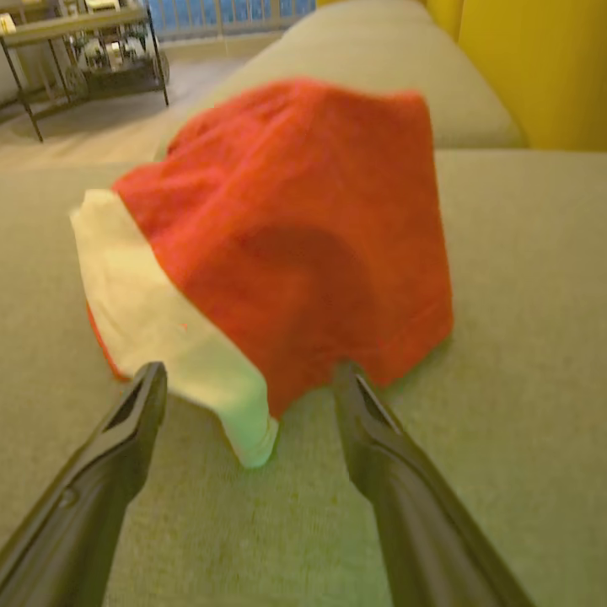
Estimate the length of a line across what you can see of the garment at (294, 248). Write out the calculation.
Actual size ≈ 14.8 cm
Edge pixels: (111, 365), (433, 161)
Size in the image = √((433 - 111)² + (365 - 161)²) = 381 px
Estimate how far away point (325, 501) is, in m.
0.159
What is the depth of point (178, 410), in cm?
19.3
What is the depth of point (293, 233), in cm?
14.2
